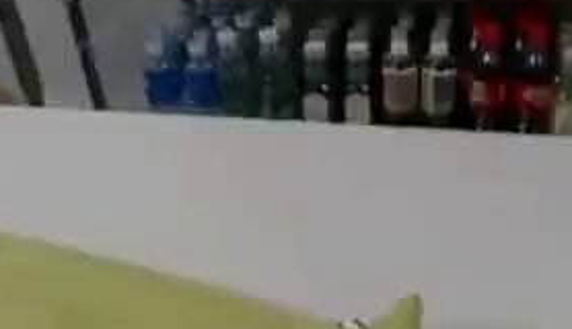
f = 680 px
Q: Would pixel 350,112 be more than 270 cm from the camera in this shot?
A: No.
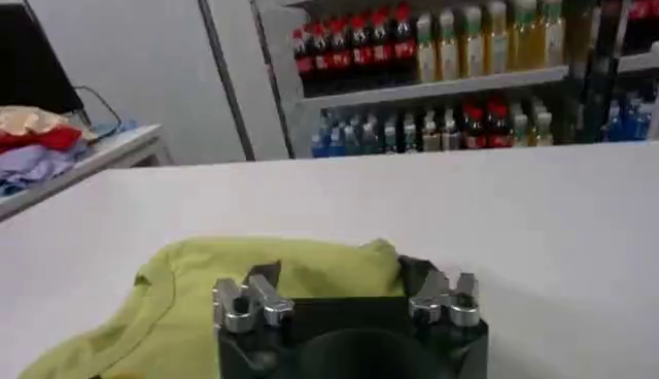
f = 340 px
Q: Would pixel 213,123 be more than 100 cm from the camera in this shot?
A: Yes.
